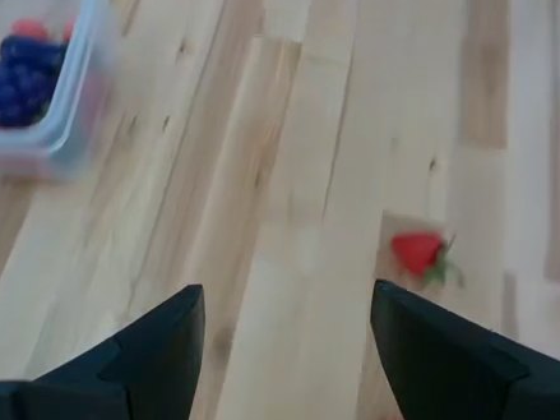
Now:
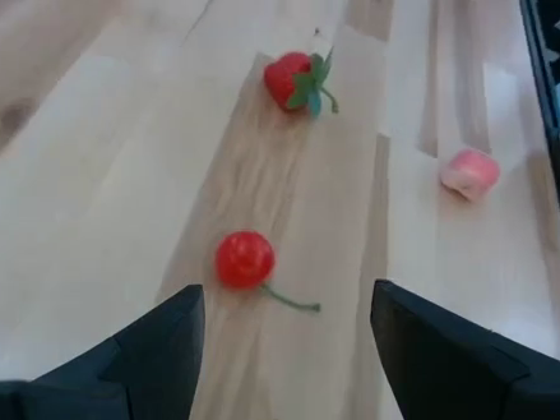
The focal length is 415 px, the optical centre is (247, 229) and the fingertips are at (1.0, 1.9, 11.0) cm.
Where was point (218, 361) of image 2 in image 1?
out of view
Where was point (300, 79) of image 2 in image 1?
[429, 267]
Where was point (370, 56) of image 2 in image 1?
[488, 177]
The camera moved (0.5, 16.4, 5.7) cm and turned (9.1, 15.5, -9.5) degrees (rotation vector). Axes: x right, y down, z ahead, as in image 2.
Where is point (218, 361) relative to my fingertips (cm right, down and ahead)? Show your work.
In image 1: out of view, so can't triangulate
Estimated depth: about 16.9 cm
Right of the camera = (x - centre x) * depth / focal length = (218 - 247) * 16.9 / 415 = -1.2 cm
Down from the camera = (y - centre y) * depth / focal length = (361 - 229) * 16.9 / 415 = 5.4 cm
Offset = (right, down, depth) - fingertips = (-1.2, 5.4, 16.9) - (1.0, 1.9, 11.0) = (-2.2, 3.5, 5.9) cm
Between the fingers? no
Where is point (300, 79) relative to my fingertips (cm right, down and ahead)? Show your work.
In image 1: (429, 267)
Lens distortion: small
With the camera's turn undone = (429, 267) rotated by (-9.1, -15.5, 9.5) degrees = (297, 349)
Disparity in y = 349 - 79 = 270 px
Pixels from centre = 349 - 229 = 120 px
Depth = (focal length * move down - pixels from centre * move ahead) / disparity = (415 * 16.4 - 120 * 5.7) / 270 = (6806 - 684) / 270 = 6122 / 270 = 22.7 cm
Right of the camera = (x - centre x) * depth / focal length = (300 - 247) * 22.7 / 415 = 2.9 cm
Down from the camera = (y - centre y) * depth / focal length = (79 - 229) * 22.7 / 415 = -8.2 cm
Offset = (right, down, depth) - fingertips = (2.9, -8.2, 22.7) - (1.0, 1.9, 11.0) = (1.9, -10.1, 11.7) cm
Between the fingers? no
